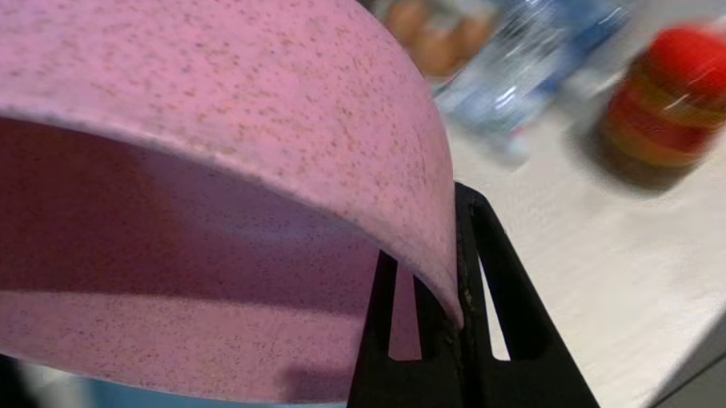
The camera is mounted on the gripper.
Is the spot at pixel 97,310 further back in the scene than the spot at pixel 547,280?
No

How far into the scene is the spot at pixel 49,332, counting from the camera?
Approximately 6.4 in

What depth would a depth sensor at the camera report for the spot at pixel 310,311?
Approximately 7.4 in

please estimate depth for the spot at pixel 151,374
Approximately 6.9 in

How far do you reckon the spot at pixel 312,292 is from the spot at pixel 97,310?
Approximately 2.7 in

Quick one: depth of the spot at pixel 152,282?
Approximately 7.2 in

